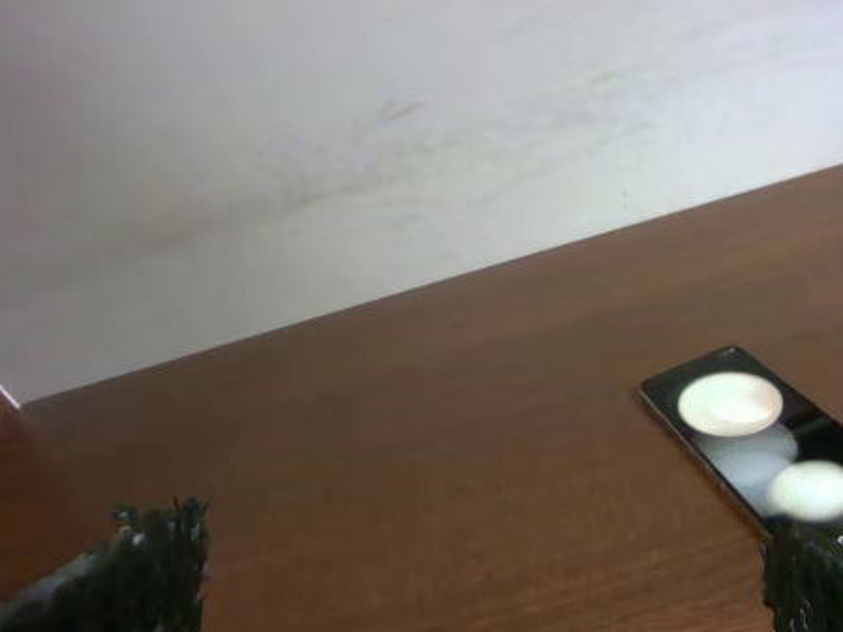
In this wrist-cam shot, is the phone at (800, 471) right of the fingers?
yes

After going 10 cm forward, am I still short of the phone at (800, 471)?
yes

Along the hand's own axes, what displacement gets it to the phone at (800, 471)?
right: 14.8 cm / down: 11.7 cm / forward: 16.8 cm

